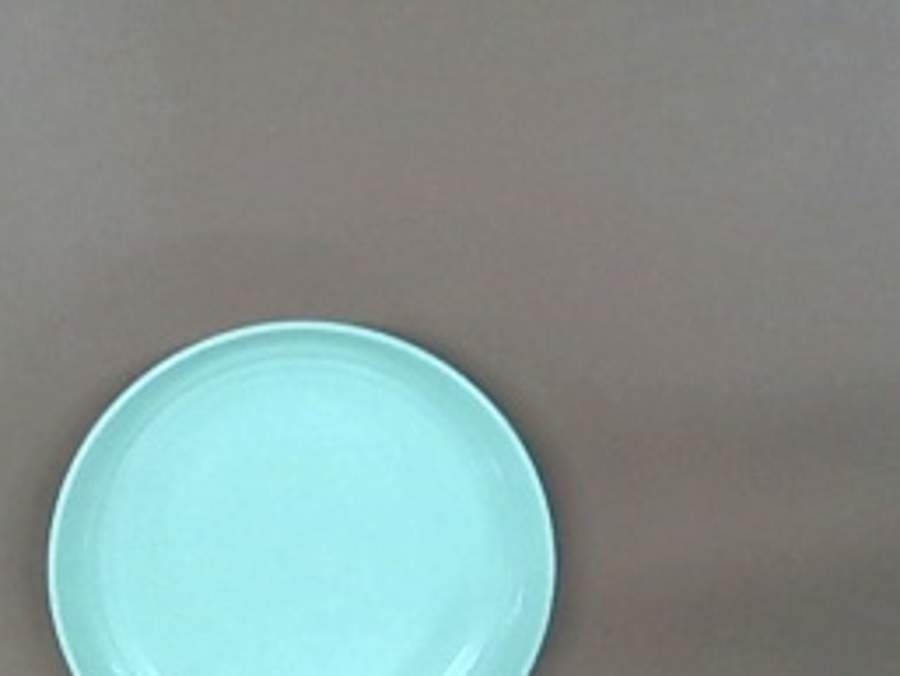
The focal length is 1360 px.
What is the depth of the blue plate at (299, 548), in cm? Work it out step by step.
Physical size ~ 19.7 cm
Edges: (50, 567), (555, 567)
Apparent size = 555 - 50 = 505 px
Depth = focal length * physical size / apparent size = 1360 * 19.7 / 505 = 53.1 cm
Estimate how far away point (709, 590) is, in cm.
56.5
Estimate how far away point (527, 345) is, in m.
0.545
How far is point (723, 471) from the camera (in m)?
0.557
